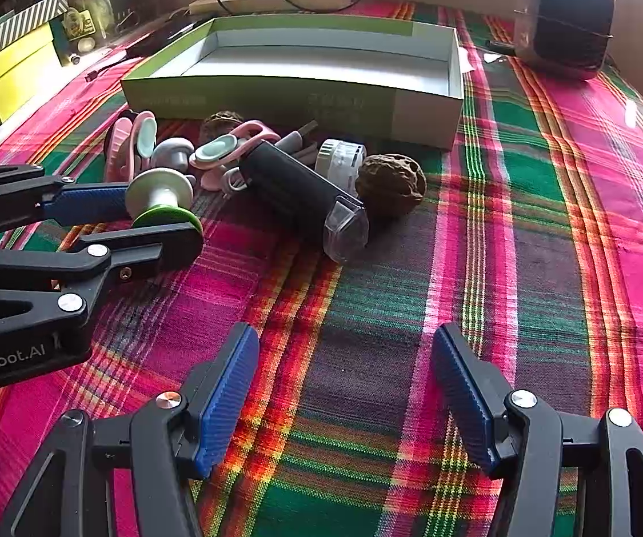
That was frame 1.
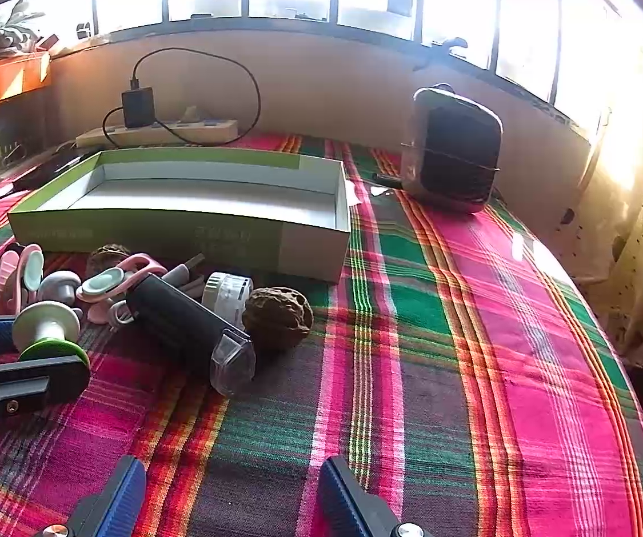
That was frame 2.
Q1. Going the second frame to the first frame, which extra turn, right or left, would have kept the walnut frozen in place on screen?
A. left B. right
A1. B.

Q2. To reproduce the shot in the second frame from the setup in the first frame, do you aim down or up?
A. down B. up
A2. B.

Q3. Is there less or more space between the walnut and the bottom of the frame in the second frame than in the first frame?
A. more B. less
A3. B.

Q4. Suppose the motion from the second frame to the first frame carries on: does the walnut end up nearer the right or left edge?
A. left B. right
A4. B.

